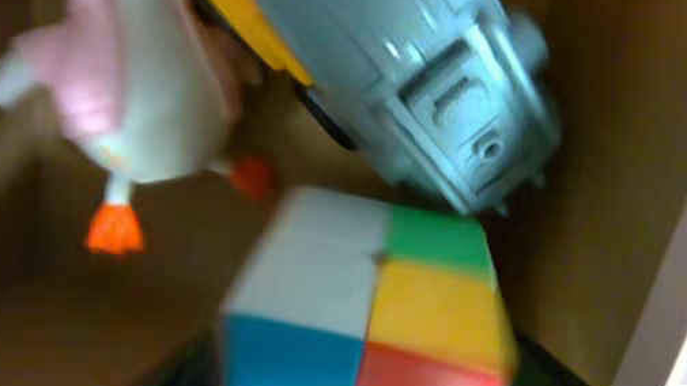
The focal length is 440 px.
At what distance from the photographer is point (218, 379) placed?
93mm

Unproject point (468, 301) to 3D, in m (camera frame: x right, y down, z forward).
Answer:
(0.024, 0.021, 0.086)

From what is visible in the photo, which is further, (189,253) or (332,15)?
(189,253)

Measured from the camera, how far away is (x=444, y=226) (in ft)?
0.350

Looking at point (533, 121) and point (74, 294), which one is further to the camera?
point (74, 294)

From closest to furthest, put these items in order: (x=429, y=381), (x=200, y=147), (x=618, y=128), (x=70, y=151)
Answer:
(x=429, y=381) → (x=618, y=128) → (x=200, y=147) → (x=70, y=151)

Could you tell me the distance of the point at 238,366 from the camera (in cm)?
7.4

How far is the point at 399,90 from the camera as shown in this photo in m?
0.093

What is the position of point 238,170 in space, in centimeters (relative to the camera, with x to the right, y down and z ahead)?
(-3.8, -0.8, 16.2)

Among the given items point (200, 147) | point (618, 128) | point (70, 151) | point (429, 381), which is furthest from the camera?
point (70, 151)

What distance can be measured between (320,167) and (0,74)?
0.101 metres

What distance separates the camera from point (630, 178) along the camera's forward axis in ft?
0.298

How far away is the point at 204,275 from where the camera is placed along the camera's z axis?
18.2cm

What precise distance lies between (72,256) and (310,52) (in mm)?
149

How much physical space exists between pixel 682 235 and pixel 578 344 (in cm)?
3.6

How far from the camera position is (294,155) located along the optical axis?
0.552ft

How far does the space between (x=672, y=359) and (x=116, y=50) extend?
143 millimetres

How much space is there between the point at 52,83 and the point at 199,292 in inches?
3.84

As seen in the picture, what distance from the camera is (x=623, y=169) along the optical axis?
94 mm

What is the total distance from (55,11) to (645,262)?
0.638ft

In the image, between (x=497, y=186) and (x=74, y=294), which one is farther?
(x=74, y=294)

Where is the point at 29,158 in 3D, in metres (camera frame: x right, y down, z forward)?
(-0.121, -0.013, 0.169)

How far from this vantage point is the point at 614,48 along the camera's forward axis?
0.347ft
